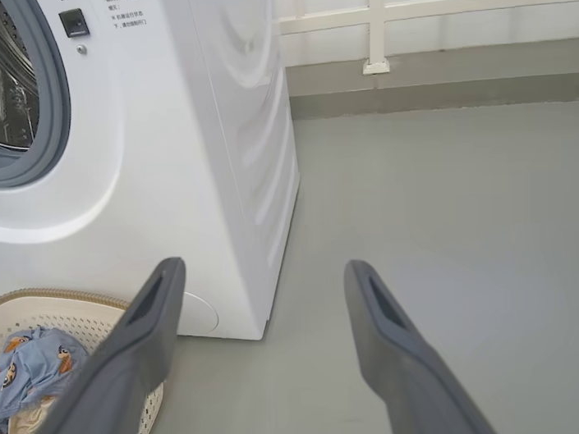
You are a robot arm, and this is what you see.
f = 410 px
pixel (275, 211) distance to camera - 65 centimeters
farther-by pixel (397, 79) vs pixel (233, 251) - 61 centimeters
pixel (275, 211) → pixel (513, 378) length - 38 centimeters
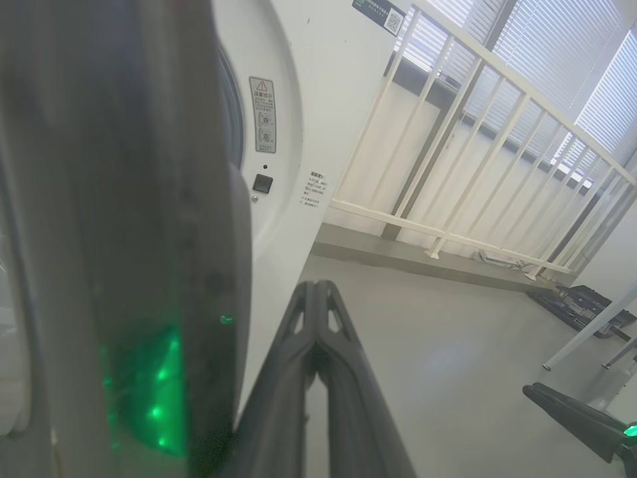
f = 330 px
pixel (405, 216) distance to camera - 160 centimeters
farther-by pixel (549, 79) vs pixel (490, 31) - 22 centimeters
pixel (549, 79) → pixel (405, 216) length - 99 centimeters
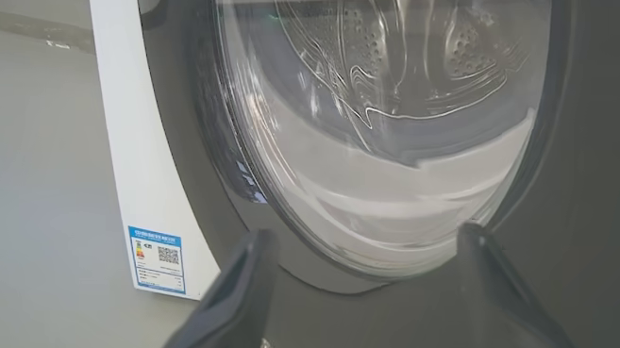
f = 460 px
pixel (109, 281) distance to camera - 70 centimeters
farther-by pixel (79, 132) vs pixel (132, 228) - 39 centimeters
pixel (153, 152) → pixel (71, 119) length - 60 centimeters
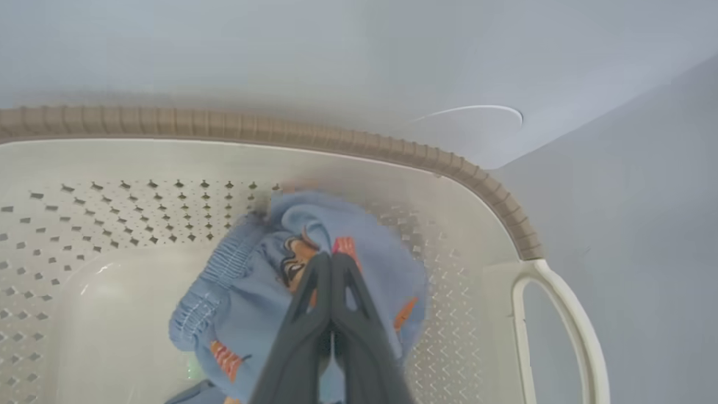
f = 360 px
pixel (33, 226) distance to camera - 16 centimeters
farther-by pixel (42, 378) vs pixel (29, 120) - 9 centimeters
pixel (277, 5) → pixel (19, 361) length - 24 centimeters
